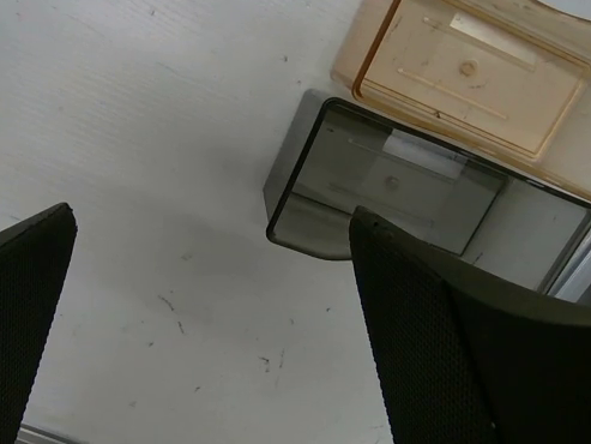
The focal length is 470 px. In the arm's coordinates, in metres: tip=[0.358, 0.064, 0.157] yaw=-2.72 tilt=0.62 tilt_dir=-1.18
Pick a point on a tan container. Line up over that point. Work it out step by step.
Tan container: at (452, 51)
Going straight down, the gripper lands at: (215, 127)
Error right in the picture ≈ 0.141 m
Error up in the picture ≈ 0.048 m
Picture right, in the arm's axes = (cos(yaw), sin(yaw)) = (cos(-2.72), sin(-2.72)) = (-0.912, -0.409)
Picture up, in the arm's axes = (-sin(yaw), cos(yaw)) = (0.409, -0.912)
Move = error right × picture right + error up × picture up = 0.141 × (-0.912, -0.409) + 0.048 × (0.409, -0.912) = (-0.109, -0.101) m
Goal = tip + move = (0.358, 0.064) + (-0.109, -0.101) = (0.249, -0.037) m
Distance to move = √((-0.109)² + (-0.101)²) = 0.149 m
Already lined up (within 0.02 m)? 0.149 ≥ 0.02, so no
